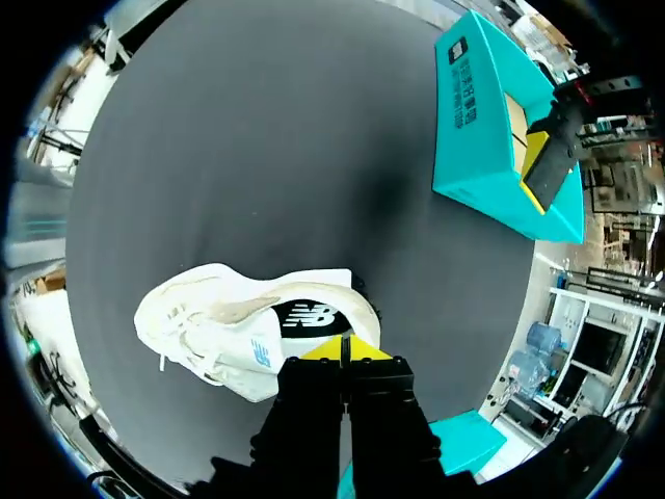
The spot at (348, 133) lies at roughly 24.9 cm from the camera.
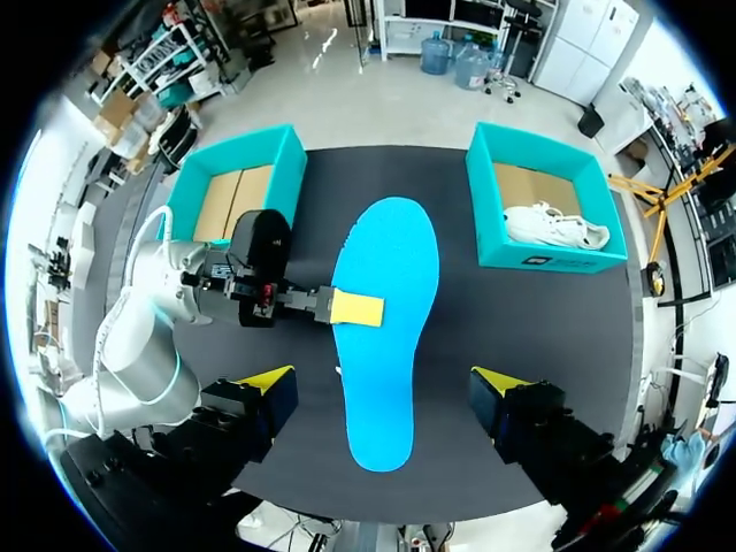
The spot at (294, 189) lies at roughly 52.0 cm from the camera.
